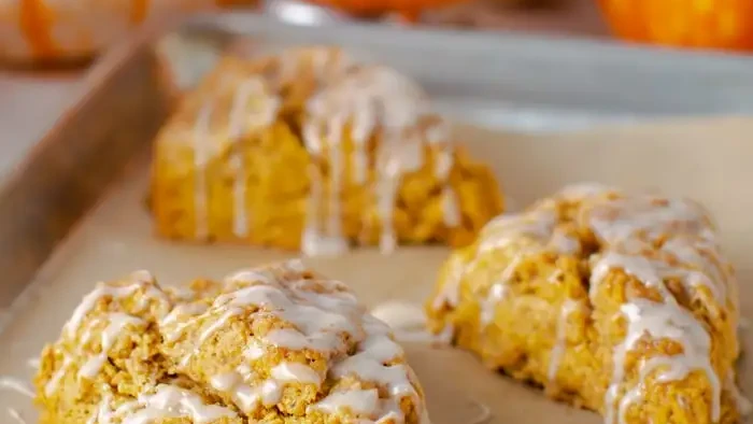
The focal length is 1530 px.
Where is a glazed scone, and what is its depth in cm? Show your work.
Location: (316, 160)
Edges: (155, 147), (494, 180)
Size in pixels = √((494 - 155)² + (180 - 147)²) = 341 px
True size ≈ 10.0 cm
Depth = focal length · true size / size in pixels = 1530 · 10.0 / 341 = 44.9 cm
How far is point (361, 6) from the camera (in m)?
0.553
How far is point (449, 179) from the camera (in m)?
0.446
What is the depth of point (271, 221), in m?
0.449
